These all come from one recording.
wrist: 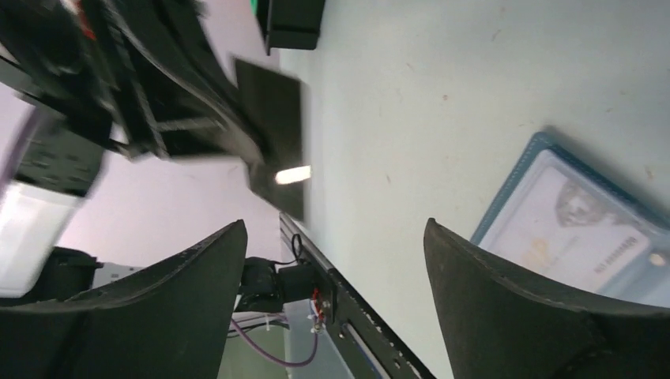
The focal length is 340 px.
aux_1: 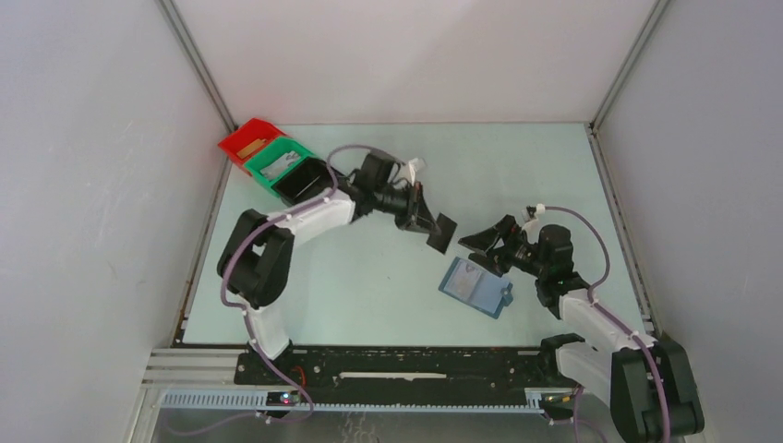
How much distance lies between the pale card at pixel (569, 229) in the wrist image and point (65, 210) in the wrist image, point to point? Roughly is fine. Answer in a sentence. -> The pale card at pixel (569, 229) in the wrist image and point (65, 210) in the wrist image sit about 40 centimetres from each other.
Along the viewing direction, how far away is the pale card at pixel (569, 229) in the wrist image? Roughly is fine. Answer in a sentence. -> Along the camera's viewing axis, the pale card at pixel (569, 229) in the wrist image is 17 centimetres out.
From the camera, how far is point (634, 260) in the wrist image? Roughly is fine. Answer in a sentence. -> The camera sees point (634, 260) in the wrist image at a depth of 15 centimetres.
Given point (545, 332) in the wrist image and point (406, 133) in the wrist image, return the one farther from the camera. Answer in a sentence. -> Of point (545, 332) in the wrist image and point (406, 133) in the wrist image, the one farther from the camera is point (406, 133) in the wrist image.
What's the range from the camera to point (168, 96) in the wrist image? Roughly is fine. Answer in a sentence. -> Looking through the camera, point (168, 96) in the wrist image is about 20 centimetres away.
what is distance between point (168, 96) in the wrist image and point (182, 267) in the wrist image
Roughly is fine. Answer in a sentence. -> The real-world distance between point (168, 96) in the wrist image and point (182, 267) in the wrist image is approximately 15 centimetres.
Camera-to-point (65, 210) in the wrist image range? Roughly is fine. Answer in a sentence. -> Point (65, 210) in the wrist image is at a depth of 32 centimetres.
